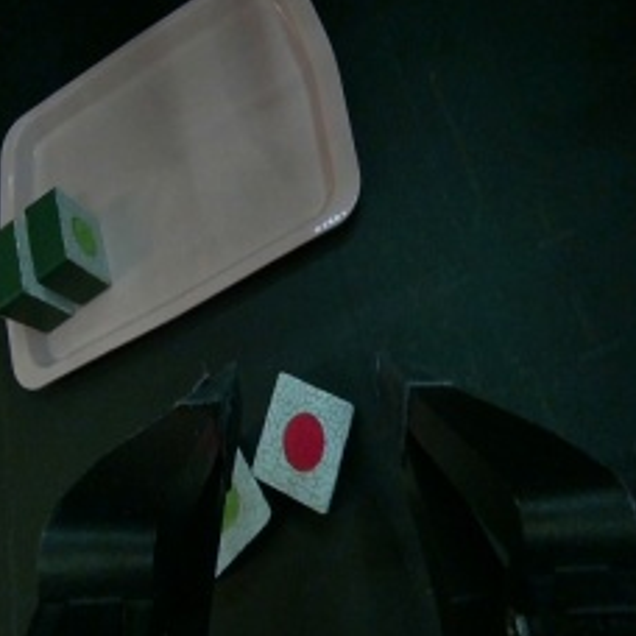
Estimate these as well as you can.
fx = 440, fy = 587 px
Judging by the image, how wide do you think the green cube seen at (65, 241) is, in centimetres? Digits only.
3.6
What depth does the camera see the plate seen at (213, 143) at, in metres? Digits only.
0.258
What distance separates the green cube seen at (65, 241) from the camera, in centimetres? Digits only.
23.3
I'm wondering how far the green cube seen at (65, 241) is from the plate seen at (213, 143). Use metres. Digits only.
0.092
